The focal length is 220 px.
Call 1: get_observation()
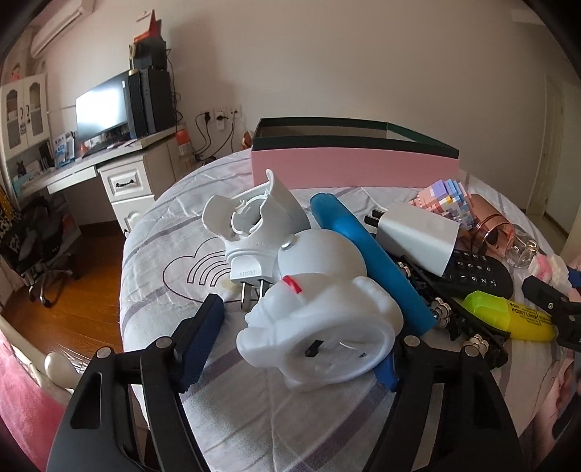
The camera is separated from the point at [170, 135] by 99.5 cm.
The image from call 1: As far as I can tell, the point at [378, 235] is 12.7 cm from the camera.
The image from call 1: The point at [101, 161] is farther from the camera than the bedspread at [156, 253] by 57.8 cm.
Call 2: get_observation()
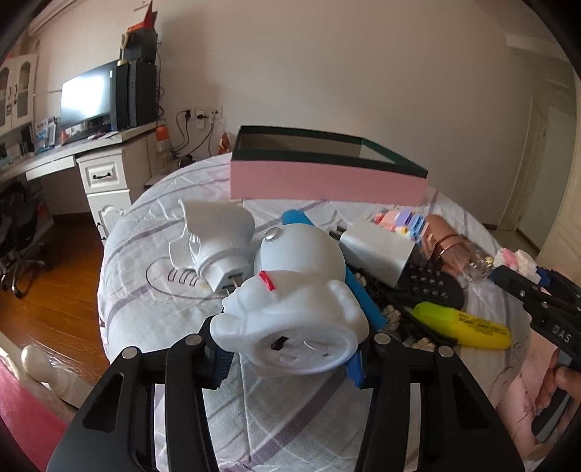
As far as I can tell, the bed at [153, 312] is 11.4 cm from the camera.
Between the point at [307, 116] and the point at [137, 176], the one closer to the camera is the point at [137, 176].
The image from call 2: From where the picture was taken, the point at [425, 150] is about 139.5 cm away.
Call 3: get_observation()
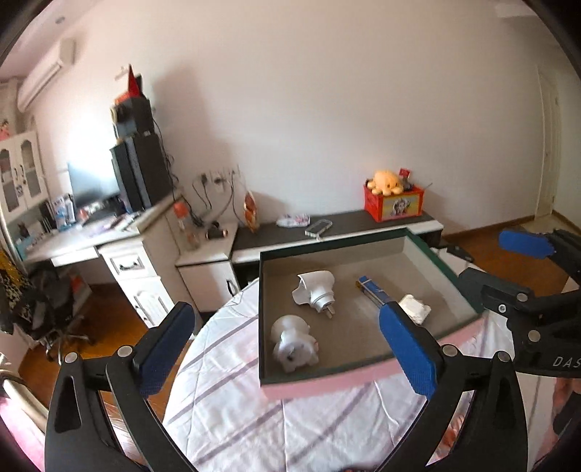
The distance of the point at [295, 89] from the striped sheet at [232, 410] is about 127.6 cm.
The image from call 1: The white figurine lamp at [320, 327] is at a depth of 6.2 cm.
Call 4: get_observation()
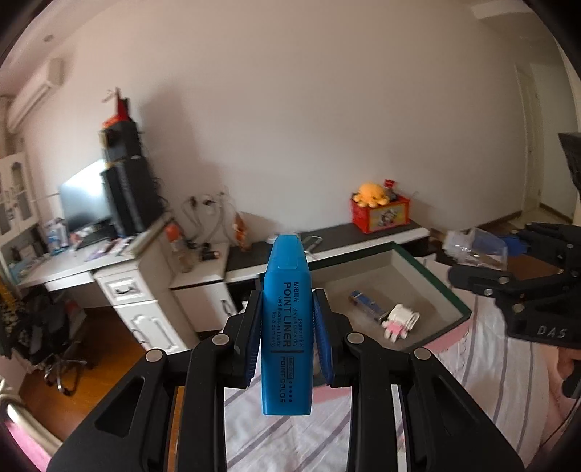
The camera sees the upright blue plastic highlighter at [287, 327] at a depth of 9.5 cm.
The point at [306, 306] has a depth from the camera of 10.2 cm.
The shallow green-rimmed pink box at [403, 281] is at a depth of 37.2 cm.
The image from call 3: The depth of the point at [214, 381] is 22.3 cm.
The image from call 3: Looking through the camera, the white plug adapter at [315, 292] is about 29.3 cm away.
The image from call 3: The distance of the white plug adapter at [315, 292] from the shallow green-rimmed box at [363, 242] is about 14.5 cm.
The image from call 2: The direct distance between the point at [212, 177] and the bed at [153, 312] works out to 22.2 cm.
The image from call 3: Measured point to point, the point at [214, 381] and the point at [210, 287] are 92.7 cm apart.
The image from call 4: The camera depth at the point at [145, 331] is 91.0 cm.
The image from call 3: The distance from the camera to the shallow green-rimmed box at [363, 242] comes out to 37.8 cm.
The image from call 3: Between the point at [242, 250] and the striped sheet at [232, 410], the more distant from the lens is the point at [242, 250].
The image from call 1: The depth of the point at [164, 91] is 88.2 cm.
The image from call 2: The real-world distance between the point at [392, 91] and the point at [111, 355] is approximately 170.3 cm.
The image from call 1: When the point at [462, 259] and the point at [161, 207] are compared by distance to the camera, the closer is the point at [462, 259].
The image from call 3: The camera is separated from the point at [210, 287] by 109.7 cm.
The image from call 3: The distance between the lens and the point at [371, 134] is 112.5 cm.
